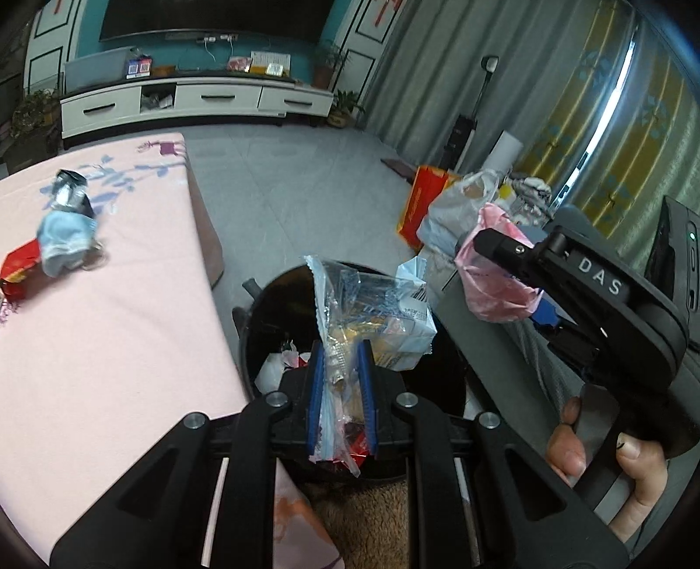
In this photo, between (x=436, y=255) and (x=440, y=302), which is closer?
(x=440, y=302)

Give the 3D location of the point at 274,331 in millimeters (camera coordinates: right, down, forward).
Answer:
(-71, 55, 284)

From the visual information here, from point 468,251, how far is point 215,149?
150.9cm

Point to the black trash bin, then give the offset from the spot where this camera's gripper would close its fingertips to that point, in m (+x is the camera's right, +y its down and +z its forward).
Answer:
(275, 319), offset (-0.067, 0.004, 0.142)

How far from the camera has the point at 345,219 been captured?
1148 millimetres

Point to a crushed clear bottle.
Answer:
[341, 365]

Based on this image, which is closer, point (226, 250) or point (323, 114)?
point (226, 250)

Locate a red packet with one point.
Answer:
[17, 267]

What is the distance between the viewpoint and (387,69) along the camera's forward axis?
1911 mm

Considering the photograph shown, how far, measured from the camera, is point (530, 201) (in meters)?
0.905

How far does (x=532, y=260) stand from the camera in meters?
0.099

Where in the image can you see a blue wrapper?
(64, 244)

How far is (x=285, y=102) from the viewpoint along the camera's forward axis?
1609 mm

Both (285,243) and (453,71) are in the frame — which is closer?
(285,243)

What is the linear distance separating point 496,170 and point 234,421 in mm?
1715

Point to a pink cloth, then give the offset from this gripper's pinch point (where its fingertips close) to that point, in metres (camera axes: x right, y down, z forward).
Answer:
[131, 306], offset (-0.179, -0.013, 0.048)

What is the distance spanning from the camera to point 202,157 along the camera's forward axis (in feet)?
3.793

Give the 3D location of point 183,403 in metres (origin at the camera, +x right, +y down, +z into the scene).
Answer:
(-0.110, 0.086, 0.151)

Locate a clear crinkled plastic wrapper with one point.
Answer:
[345,302]

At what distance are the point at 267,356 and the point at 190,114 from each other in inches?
70.58

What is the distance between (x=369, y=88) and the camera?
2.073 m

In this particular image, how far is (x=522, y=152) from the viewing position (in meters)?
1.277

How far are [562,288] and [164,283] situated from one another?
281mm
